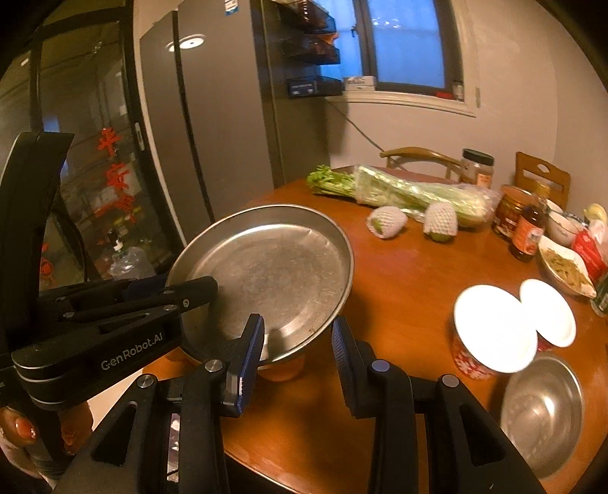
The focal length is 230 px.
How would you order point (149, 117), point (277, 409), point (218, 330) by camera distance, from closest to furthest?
1. point (218, 330)
2. point (277, 409)
3. point (149, 117)

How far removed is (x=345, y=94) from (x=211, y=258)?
1.415m

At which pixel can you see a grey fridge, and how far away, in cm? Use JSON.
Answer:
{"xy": [213, 113], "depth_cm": 86.4}

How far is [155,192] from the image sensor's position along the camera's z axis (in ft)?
4.572

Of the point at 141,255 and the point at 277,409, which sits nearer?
the point at 277,409

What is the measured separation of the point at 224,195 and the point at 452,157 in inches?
52.19

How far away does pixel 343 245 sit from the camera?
164 millimetres

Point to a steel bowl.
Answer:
(543, 410)

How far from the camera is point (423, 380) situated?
0.070 m

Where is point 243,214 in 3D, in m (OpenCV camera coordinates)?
(-0.051, -0.041, 0.203)

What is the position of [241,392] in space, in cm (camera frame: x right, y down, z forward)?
(-2.0, 4.5, 6.8)

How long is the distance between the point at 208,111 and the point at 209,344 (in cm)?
109.7

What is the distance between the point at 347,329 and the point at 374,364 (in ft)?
0.100

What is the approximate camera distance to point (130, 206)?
4.216ft

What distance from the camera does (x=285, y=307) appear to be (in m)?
0.154

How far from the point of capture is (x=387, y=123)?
1152 millimetres

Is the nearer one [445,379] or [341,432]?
[445,379]

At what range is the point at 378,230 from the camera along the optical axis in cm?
37.6

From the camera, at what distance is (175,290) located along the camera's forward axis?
12.7 centimetres
